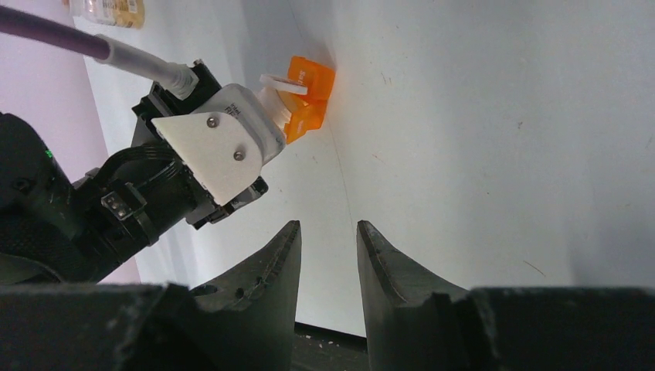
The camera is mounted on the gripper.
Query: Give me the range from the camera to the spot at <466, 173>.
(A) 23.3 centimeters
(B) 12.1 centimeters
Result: A
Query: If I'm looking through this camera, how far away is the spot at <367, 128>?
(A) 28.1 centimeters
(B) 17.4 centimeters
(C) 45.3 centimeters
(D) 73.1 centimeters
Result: A
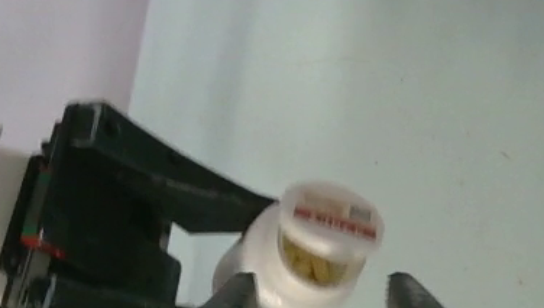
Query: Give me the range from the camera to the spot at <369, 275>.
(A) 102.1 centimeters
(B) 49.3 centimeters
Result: B
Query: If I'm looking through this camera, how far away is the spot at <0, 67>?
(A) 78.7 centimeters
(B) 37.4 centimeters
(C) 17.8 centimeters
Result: A
